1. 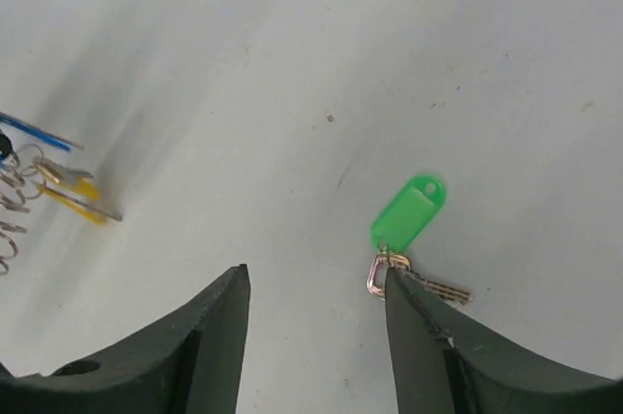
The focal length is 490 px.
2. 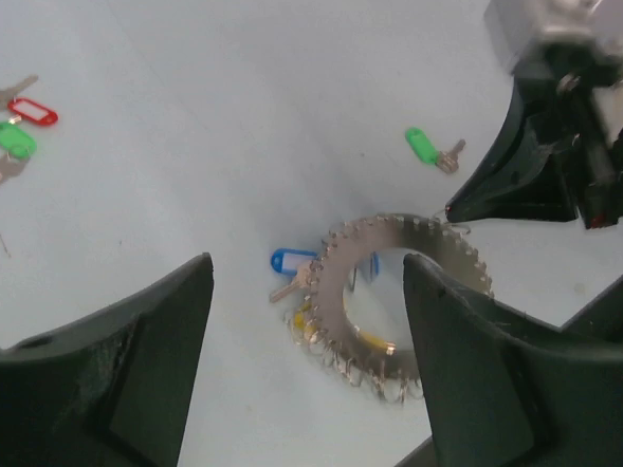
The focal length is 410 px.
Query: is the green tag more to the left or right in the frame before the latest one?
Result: right
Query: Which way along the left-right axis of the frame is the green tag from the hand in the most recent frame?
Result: left
